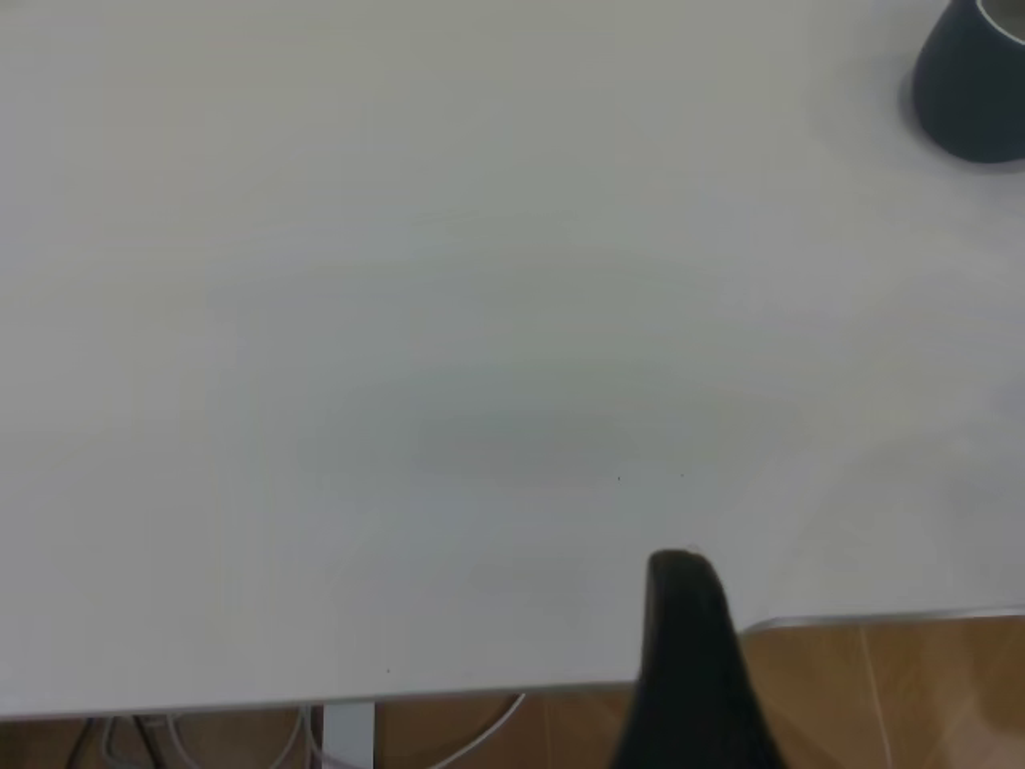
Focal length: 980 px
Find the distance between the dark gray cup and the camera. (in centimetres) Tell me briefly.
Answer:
Somewhere near 52.3 cm.
